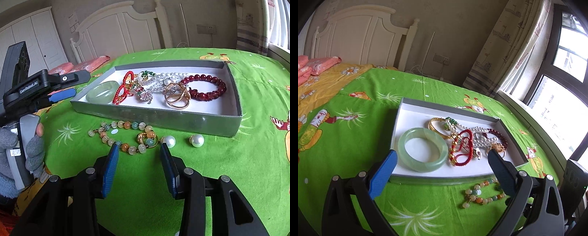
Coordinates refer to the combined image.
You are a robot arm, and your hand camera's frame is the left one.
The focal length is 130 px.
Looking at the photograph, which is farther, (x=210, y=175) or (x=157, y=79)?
(x=157, y=79)

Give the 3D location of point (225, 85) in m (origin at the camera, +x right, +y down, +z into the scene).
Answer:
(0.130, -0.051, 0.168)

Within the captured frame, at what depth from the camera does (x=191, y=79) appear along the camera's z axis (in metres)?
0.21

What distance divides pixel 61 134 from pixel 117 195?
0.17m

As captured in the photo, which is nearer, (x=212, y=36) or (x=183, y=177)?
(x=183, y=177)

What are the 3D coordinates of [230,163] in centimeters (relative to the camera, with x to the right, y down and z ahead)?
(8.2, 4.4, 9.4)

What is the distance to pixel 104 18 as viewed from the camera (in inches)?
41.46

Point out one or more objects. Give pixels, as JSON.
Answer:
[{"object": "gold ring", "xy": [145, 138]}, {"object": "green bedspread", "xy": [250, 165]}]

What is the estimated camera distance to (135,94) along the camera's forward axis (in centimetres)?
22.9

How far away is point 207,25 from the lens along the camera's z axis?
0.77 meters

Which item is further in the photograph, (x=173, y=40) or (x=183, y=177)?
(x=173, y=40)

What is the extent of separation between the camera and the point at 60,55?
5.618ft

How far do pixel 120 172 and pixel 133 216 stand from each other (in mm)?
50

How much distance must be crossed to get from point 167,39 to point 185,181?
122.1cm

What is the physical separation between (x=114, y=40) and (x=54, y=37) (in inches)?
56.23

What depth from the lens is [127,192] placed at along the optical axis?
10.2 centimetres

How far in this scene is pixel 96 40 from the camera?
1.32 m

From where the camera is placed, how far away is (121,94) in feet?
0.79
